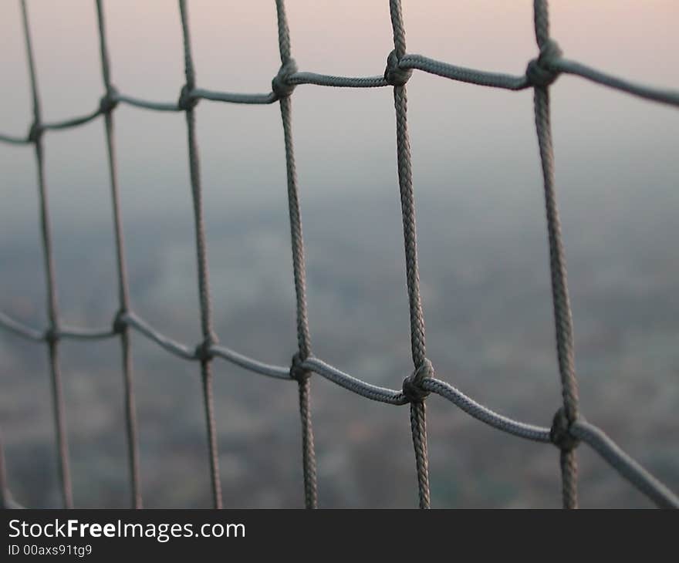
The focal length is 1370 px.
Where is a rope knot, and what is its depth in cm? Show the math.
Position in the image: (544, 65)
Opposite edges: (535, 85), (555, 41)
Apparent size = √((555 - 535)² + (85 - 41)²) = 48 px
Physical size ≈ 1.5 cm
Depth = focal length · physical size / apparent size = 1370 · 1.5 / 48 = 42.8 cm
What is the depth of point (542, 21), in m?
0.421
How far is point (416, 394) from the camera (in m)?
0.477
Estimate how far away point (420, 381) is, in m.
0.475
